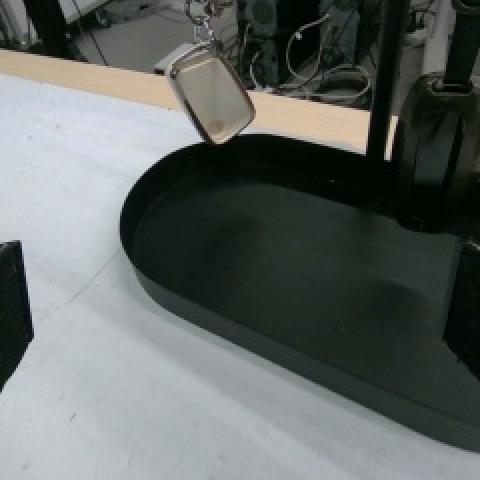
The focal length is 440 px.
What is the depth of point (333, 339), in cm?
24.6
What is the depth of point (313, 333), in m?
0.25
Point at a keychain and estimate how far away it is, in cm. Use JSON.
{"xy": [207, 85], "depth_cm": 27.1}
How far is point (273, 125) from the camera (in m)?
0.43
